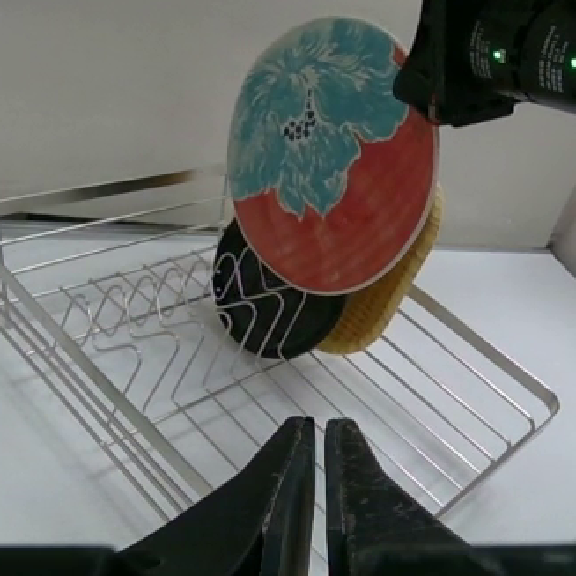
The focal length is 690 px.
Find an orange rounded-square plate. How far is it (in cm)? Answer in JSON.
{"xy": [383, 309], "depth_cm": 60.3}
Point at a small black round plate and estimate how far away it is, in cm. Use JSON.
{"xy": [261, 312], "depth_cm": 63.0}
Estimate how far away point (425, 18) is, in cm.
42.1
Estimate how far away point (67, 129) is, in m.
0.67
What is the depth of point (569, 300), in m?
0.97
